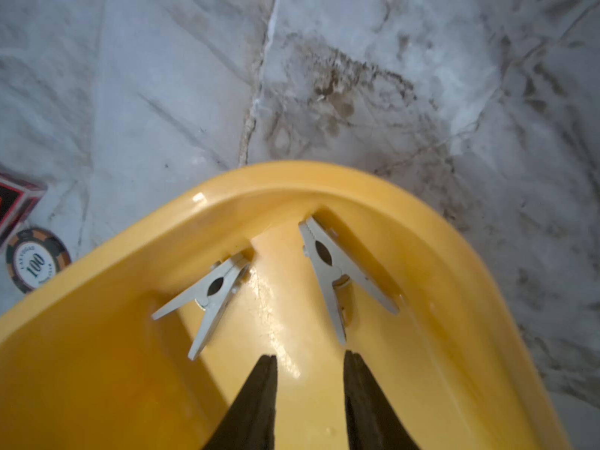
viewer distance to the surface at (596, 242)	10.0 cm
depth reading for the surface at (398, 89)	10.5 cm
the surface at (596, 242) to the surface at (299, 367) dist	14.4 cm
